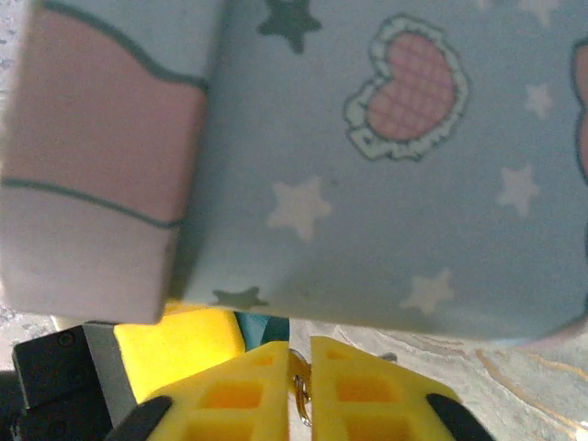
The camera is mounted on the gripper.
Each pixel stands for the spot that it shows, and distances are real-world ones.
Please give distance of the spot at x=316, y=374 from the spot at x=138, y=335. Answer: Best guess: 2.4 inches.
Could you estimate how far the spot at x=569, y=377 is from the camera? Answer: I'd estimate 4.3 inches.
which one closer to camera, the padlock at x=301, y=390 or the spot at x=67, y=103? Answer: The spot at x=67, y=103 is closer.
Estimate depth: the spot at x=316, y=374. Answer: 2.8 inches.
